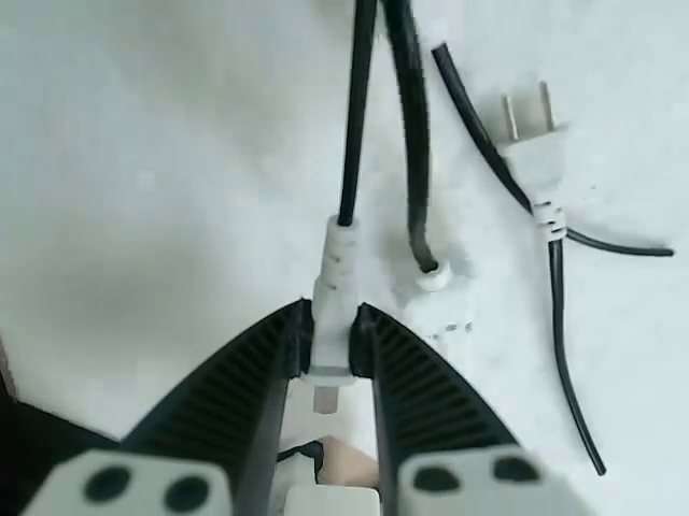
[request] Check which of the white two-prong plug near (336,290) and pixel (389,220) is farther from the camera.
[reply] Pixel (389,220).
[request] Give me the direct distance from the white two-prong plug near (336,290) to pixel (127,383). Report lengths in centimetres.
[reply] 14.4 centimetres.
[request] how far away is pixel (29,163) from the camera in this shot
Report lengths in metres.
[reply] 0.185 metres.
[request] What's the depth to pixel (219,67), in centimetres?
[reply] 17.0 centimetres.
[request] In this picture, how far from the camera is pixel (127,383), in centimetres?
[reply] 22.2 centimetres.
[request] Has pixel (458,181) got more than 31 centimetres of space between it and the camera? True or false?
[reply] False.
